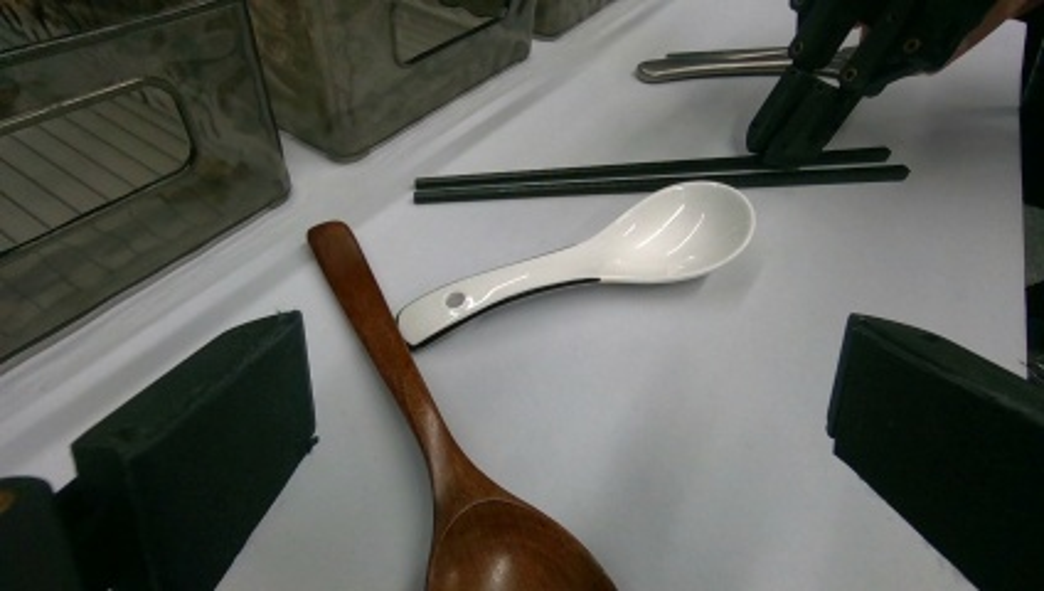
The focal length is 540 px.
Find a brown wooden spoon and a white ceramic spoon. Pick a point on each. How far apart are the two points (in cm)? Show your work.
Brown wooden spoon: at (419, 417), depth ≈ 14.3 cm
White ceramic spoon: at (604, 252), depth ≈ 19.2 cm
Difference across the image ≈ 7.4 cm
Depth difference = 19.2 - 14.3 = 4.9 cm
Straight-line distance = √(difference across the image² + depth difference²) = √(7.4² + 4.9²) = 8.9 cm
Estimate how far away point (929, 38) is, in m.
0.200
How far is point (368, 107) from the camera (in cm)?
22.3
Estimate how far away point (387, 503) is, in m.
0.138
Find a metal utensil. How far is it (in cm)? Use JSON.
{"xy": [707, 65], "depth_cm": 31.7}
